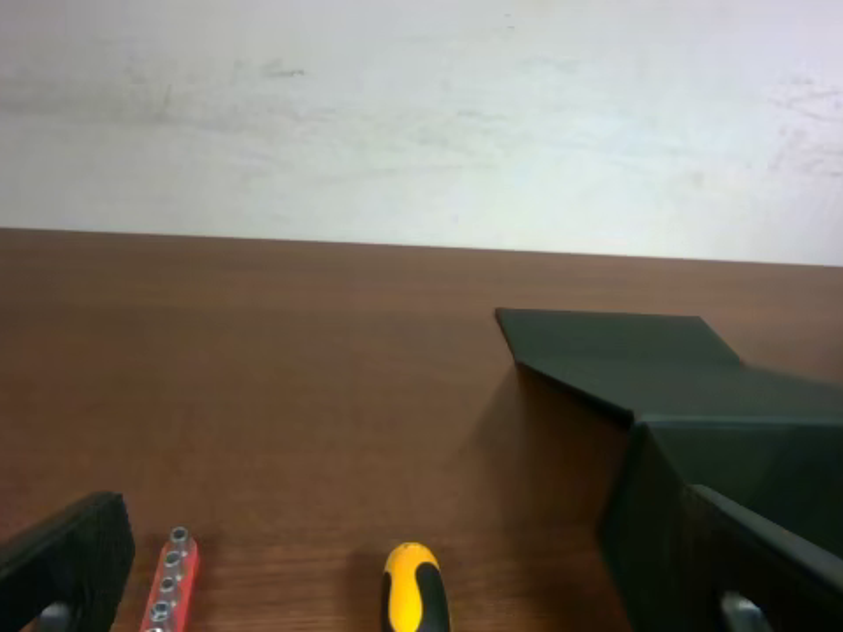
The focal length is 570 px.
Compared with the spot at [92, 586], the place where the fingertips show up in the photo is higher.
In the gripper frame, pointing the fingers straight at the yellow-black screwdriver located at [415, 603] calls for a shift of 0.5 centimetres right and 13.7 centimetres down.
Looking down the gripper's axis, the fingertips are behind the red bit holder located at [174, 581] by 10.1 centimetres.
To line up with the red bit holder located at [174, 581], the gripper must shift left.
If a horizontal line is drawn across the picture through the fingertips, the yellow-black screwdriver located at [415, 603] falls below it.
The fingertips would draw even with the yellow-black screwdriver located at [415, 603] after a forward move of 8.8 centimetres.
